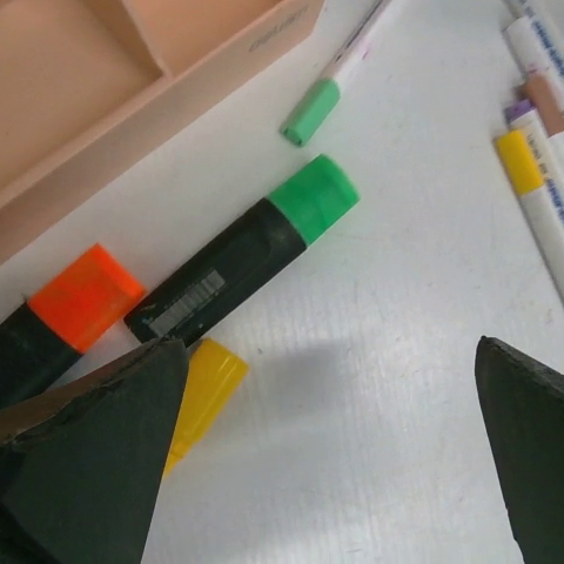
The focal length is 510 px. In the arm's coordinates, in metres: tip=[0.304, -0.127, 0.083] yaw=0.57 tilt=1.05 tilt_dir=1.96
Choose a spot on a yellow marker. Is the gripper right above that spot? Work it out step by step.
Yellow marker: at (217, 369)
Spot straight below the gripper: (283, 353)
Gap right in the picture ≈ -0.027 m
Gap up in the picture ≈ -0.007 m
Picture right, in the arm's axes = (cos(yaw), sin(yaw)) = (cos(0.57), sin(0.57)) = (0.842, 0.540)
Picture up, in the arm's axes = (-sin(yaw), cos(yaw)) = (-0.540, 0.842)
Move = gap right × picture right + gap up × picture up = -0.027 × (0.842, 0.540) + (-0.007) × (-0.540, 0.842) = (-0.019, -0.020) m
Target = tip + move = (0.304, -0.127) + (-0.019, -0.020) = (0.285, -0.147) m
Length of the move = √((-0.019)² + (-0.020)²) = 0.028 m
Lined up (within 0.02 m)? 0.028 ≥ 0.02, so no
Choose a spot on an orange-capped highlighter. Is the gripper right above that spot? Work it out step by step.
Orange-capped highlighter: at (41, 340)
Spot straight below the gripper: (283, 353)
Gap right in the picture ≈ -0.086 m
Gap up in the picture ≈ 0.003 m
Picture right, in the arm's axes = (cos(yaw), sin(yaw)) = (cos(0.57), sin(0.57)) = (0.842, 0.540)
Picture up, in the arm's axes = (-sin(yaw), cos(yaw)) = (-0.540, 0.842)
Move = gap right × picture right + gap up × picture up = -0.086 × (0.842, 0.540) + 0.003 × (-0.540, 0.842) = (-0.074, -0.044) m
Target = tip + move = (0.304, -0.127) + (-0.074, -0.044) = (0.230, -0.171) m
Length of the move = √((-0.074)² + (-0.044)²) = 0.086 m
Lined up (within 0.02 m)? 0.086 ≥ 0.02, so no
